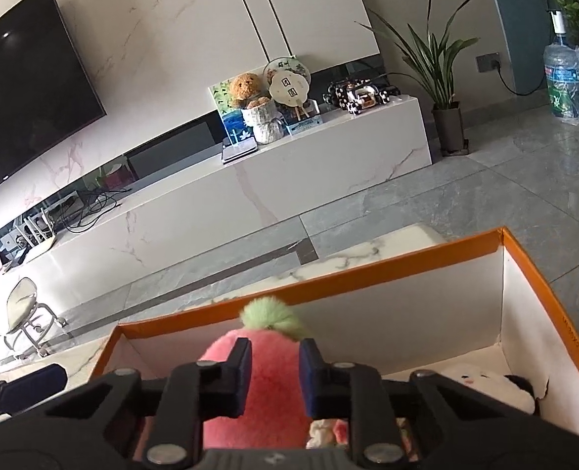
Q1. Does point (188, 189) lie farther from the camera than point (372, 301)?
A1. Yes.

Q2. Does point (188, 5) lie farther from the camera than point (22, 240)?
A2. No.

Q3. Does point (76, 18) lie farther from the camera than point (19, 208)?
A3. No.

Q4. In this picture, how far from the camera is point (310, 201), in meters? Tell me briefly.
A4. From where the picture was taken, point (310, 201) is about 1.48 metres away.

Q5. If I drew a straight line from point (19, 208) to point (22, 240), how long would it be, in meters? Tell me briefly.
A5. The vector from point (19, 208) to point (22, 240) has a length of 0.17 metres.

Q6. Kindly provide the distance between point (188, 5) and point (310, 201). In meters, please. Tell me briefly.
A6. As the crow flies, point (188, 5) to point (310, 201) is 0.98 metres.

